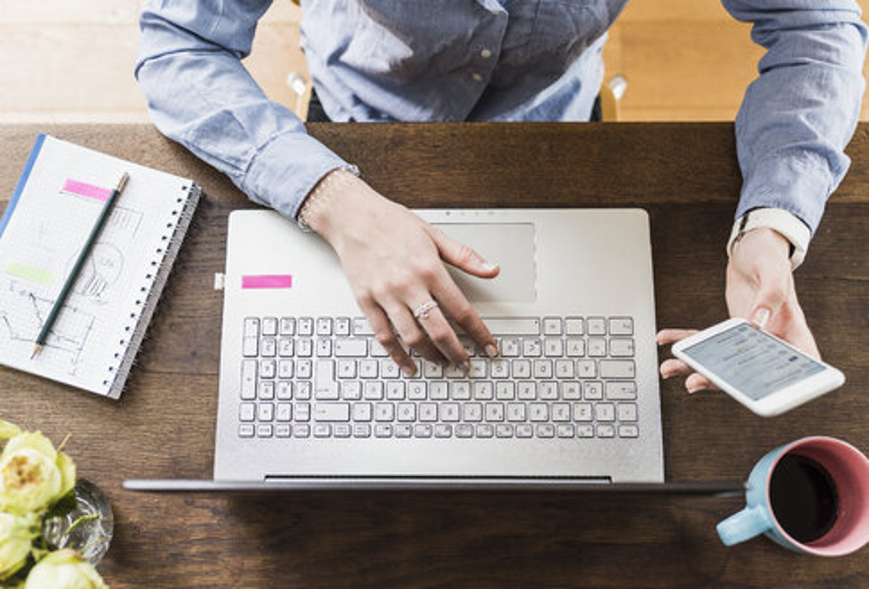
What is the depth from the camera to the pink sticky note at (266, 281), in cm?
72.2
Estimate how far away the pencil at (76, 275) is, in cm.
72.4
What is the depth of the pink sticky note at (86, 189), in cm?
75.3
